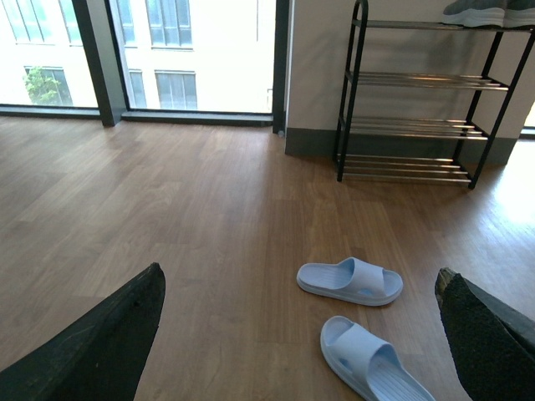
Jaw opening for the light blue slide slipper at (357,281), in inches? About 3.7 inches.
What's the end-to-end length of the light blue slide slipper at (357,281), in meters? I'd guess 0.229 meters.
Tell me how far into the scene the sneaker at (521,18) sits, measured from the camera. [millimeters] 921 millimeters from the camera.
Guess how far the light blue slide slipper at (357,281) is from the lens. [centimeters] Maybe 72.4 centimeters.
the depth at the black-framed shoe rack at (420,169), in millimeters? Roughly 1301 millimeters.
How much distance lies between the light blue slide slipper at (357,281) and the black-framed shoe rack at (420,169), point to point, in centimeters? roughly 76.9 centimeters
